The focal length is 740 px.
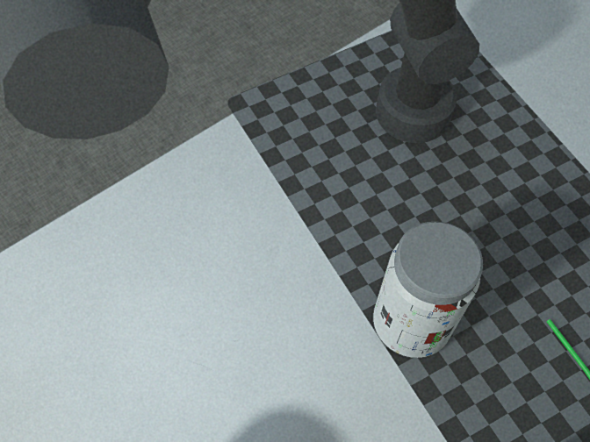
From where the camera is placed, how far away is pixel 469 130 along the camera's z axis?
70.7cm

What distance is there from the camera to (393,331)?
561mm

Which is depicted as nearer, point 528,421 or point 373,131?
point 528,421

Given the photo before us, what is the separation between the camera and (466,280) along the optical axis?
0.498m

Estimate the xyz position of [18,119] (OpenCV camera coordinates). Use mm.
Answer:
(-91, -34, 243)

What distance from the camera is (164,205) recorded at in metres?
0.655

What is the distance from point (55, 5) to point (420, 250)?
1.106ft

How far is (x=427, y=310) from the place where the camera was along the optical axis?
508mm

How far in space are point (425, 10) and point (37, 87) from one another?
0.391m

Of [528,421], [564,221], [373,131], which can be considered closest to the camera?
[528,421]

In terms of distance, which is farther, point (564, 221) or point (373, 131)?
point (373, 131)

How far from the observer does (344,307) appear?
612 millimetres

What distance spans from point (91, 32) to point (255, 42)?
73.01 inches

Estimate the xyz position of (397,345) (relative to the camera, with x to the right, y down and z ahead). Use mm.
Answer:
(79, 96, 575)

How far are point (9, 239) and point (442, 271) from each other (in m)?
1.419

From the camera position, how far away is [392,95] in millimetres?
680

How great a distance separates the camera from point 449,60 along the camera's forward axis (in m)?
0.608

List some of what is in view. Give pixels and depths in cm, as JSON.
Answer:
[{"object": "jar", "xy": [427, 288], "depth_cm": 49.4}]
